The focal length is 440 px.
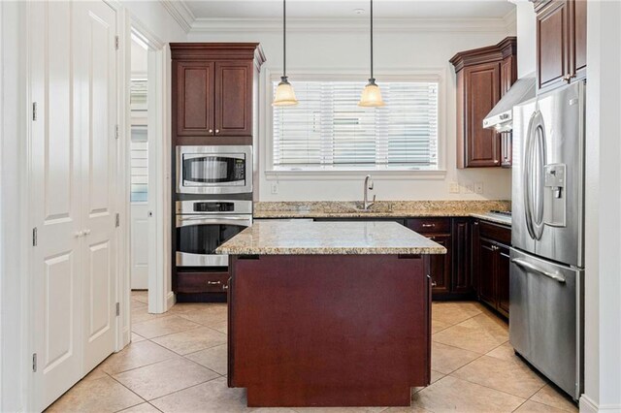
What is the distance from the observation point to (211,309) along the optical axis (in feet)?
13.7

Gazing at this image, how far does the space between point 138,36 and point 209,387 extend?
2.72 meters

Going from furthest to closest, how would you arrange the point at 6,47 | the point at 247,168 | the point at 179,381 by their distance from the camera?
the point at 247,168
the point at 179,381
the point at 6,47

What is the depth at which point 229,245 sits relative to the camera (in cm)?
215

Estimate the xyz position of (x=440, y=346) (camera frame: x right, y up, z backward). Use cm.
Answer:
(94, -102, -320)

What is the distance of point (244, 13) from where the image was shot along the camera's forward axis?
182 inches

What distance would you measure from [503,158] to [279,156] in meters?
2.32

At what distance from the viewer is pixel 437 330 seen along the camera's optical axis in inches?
141

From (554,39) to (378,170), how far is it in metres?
2.54

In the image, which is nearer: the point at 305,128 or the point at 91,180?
the point at 91,180

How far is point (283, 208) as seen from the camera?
191 inches

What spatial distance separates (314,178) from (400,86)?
4.62 feet

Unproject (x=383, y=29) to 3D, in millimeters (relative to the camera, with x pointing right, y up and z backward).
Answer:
(806, 1947, -4852)

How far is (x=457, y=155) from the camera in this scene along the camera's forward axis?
4832 millimetres

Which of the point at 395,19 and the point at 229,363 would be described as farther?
the point at 395,19

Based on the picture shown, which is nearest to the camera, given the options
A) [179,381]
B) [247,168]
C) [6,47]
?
[6,47]

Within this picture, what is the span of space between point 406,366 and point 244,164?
2.60 metres

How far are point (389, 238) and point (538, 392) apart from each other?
121 cm

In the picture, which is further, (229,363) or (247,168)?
(247,168)

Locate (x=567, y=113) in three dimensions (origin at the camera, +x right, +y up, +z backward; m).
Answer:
(1.35, 0.49, -2.33)

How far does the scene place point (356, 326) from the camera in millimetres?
2234

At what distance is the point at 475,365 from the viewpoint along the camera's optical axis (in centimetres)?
284

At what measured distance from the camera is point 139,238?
494cm
